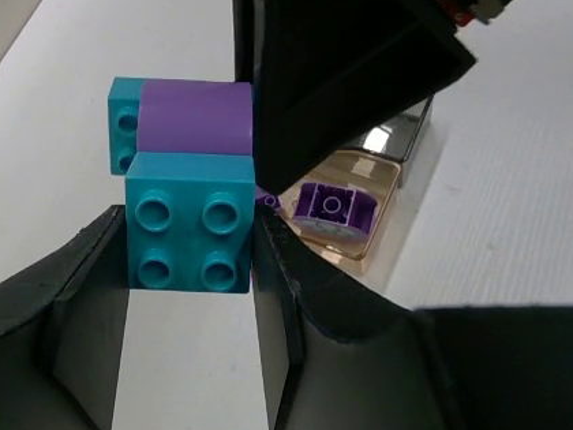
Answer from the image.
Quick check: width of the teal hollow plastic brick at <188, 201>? Approx. 0.030 m
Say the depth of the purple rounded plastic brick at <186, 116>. Approx. 0.147 m
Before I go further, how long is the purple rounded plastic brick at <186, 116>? Approx. 0.031 m
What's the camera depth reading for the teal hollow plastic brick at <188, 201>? Approx. 0.128 m
